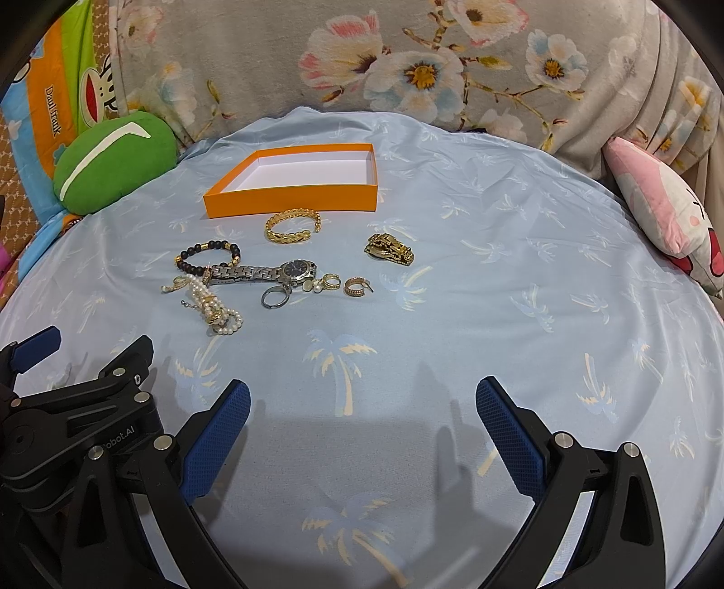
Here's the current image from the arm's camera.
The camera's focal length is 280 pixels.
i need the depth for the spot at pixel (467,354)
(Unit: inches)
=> 6.5 inches
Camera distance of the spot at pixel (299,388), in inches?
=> 5.9 inches
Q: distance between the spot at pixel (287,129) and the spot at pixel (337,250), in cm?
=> 42.6 centimeters
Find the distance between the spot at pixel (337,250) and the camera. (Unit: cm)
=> 24.6 centimeters
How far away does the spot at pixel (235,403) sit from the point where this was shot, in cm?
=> 9.5 centimeters
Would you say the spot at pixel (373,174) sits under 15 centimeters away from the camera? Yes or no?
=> no
